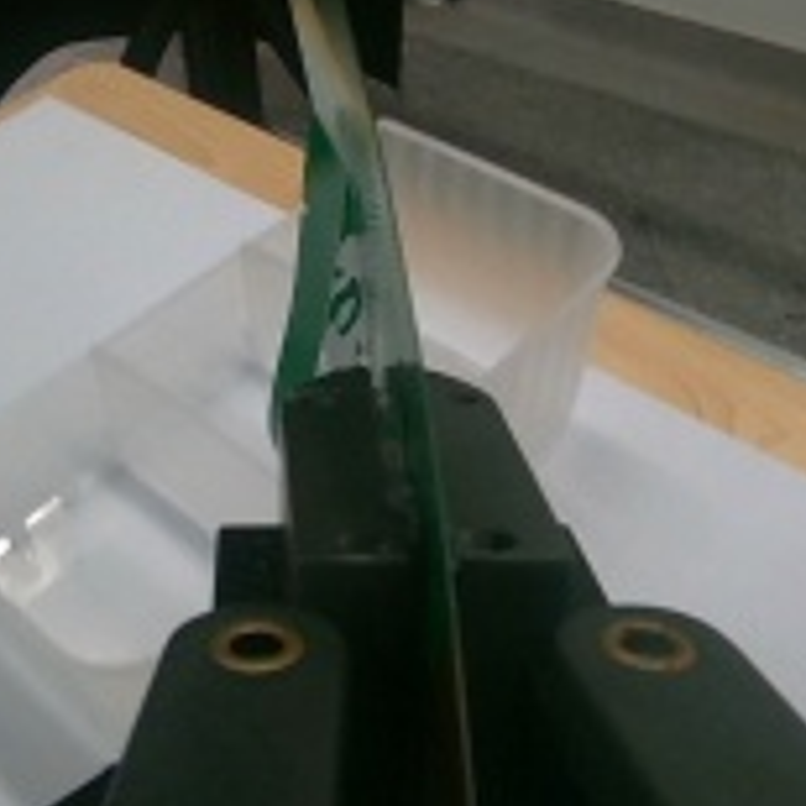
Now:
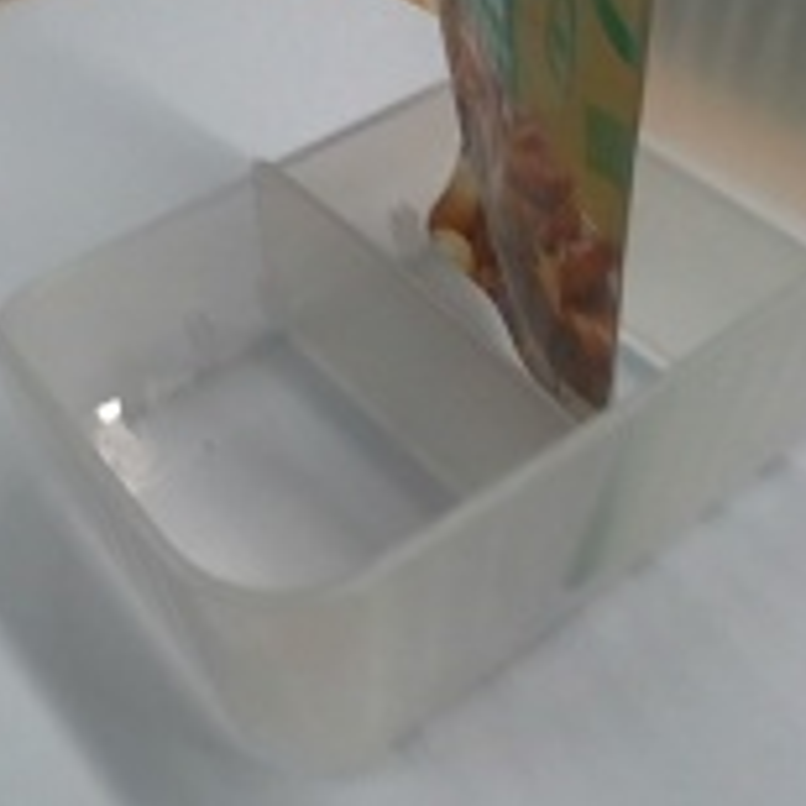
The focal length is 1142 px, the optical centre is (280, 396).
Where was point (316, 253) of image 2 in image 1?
[139, 410]
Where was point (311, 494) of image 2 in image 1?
[158, 586]
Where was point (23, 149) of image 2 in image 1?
out of view
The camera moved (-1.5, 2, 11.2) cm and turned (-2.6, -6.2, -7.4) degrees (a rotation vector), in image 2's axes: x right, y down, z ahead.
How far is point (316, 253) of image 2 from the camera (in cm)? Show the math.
In image 1: (139, 410)
Lens distortion: small
With the camera's turn undone = (139, 410) rotated by (2.6, 6.2, 7.4) degrees = (266, 348)
Parallax in y = 348 - 253 = 95 px
Pixels from centre = 348 - 396 = -48 px
Depth = (focal length * move down - pixels from centre * move ahead) / parallax = (1142 * 2 - (-48) * 11.2) / 95 = (2284 - (-537.6)) / 95 = 2821.6 / 95 = 29.7 cm
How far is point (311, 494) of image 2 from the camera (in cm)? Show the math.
In image 1: (158, 586)
Lens distortion: small
With the camera's turn undone = (158, 586) rotated by (2.6, 6.2, 7.4) degrees = (262, 523)
Parallax in x = 262 - 311 = -49 px
Pixels from centre = 262 - 280 = -18 px
Depth = (focal length * move right - pixels from centre * move ahead) / parallax = (1142 * (-1.5) - (-18) * 11.2) / (-49) = (-1713 - (-201.6)) / (-49) = -1511.4 / (-49) = 30.8 cm
